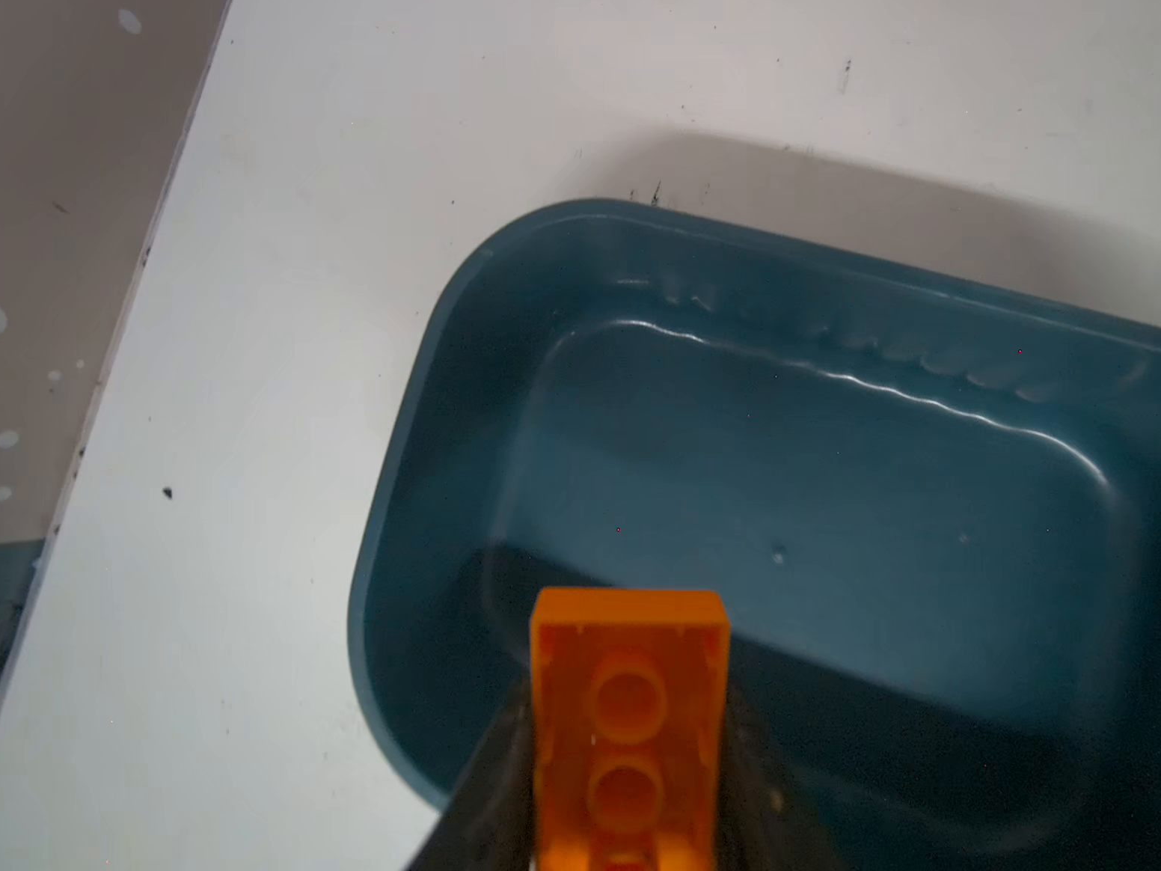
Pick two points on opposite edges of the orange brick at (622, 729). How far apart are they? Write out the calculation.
Actual span: about 3.0 cm
Opposite edges: (532, 729), (722, 729)
Apparent span = 722 - 532 = 190 px
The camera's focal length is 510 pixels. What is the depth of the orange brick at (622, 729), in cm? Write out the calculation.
Depth = focal length * actual span / apparent span = 510 * 3.0 / 190 = 8.1 cm
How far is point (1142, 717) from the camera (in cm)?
15.5
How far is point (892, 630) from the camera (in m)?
0.18
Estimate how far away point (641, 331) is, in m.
0.20
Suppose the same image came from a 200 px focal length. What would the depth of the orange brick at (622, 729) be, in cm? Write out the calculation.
Depth = focal length * actual span / apparent span = 200 * 3.0 / 190 = 3.2 cm
